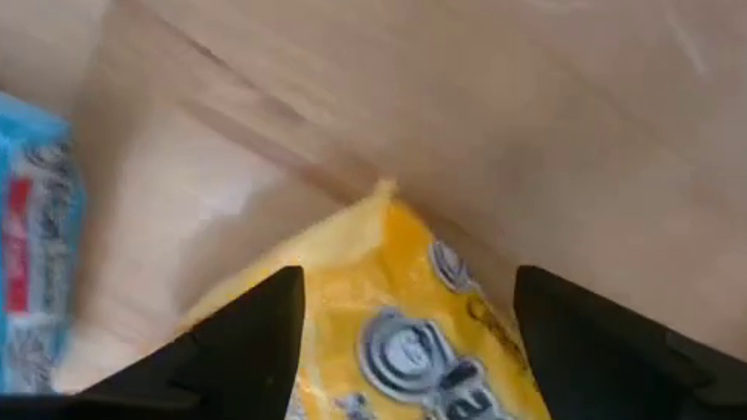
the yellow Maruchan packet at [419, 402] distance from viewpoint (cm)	12
